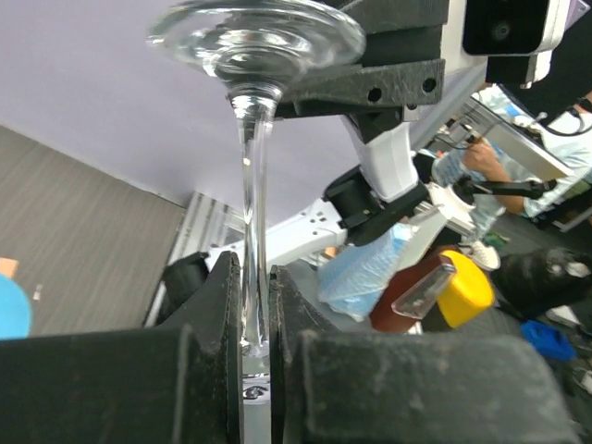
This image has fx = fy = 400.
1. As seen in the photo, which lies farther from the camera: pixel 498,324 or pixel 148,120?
Pixel 498,324
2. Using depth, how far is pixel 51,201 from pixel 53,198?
~0.7 cm
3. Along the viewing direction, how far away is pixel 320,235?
~53.7 cm
